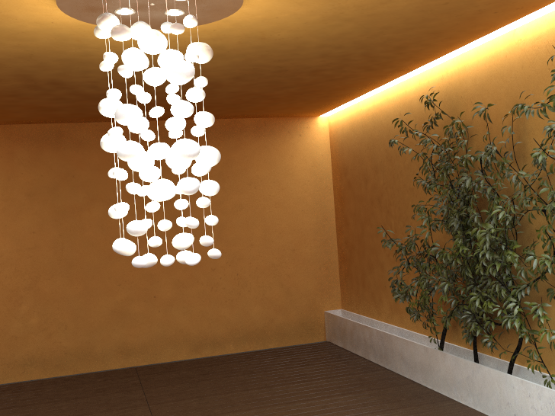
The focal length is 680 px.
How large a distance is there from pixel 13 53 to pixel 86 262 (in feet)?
12.3

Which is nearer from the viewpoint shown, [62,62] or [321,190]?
[62,62]

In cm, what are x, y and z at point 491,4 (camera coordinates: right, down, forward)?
(140, -133, 443)

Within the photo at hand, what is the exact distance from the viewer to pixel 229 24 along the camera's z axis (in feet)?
14.8

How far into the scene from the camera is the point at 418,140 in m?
6.65

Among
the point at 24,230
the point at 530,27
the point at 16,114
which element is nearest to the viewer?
the point at 530,27

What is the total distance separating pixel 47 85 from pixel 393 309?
4224mm

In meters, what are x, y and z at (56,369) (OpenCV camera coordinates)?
(-2.62, 1.92, 8.06)

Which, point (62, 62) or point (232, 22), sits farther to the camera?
point (62, 62)

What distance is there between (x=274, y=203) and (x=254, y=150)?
0.73 metres

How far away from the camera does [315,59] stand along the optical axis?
569cm

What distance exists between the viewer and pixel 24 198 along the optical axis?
8.03 m

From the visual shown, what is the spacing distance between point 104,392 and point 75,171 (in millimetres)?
2676

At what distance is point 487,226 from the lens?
487 centimetres

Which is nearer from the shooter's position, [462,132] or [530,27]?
[530,27]

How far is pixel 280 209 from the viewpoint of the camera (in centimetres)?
886

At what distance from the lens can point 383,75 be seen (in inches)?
258

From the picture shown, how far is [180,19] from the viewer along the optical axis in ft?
13.4

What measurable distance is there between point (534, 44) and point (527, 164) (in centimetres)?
87

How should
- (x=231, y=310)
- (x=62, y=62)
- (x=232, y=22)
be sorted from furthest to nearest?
(x=231, y=310) > (x=62, y=62) > (x=232, y=22)

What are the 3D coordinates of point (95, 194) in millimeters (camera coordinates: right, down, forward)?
(-2190, -159, 8243)

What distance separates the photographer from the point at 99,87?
20.4ft

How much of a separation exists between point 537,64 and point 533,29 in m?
0.26
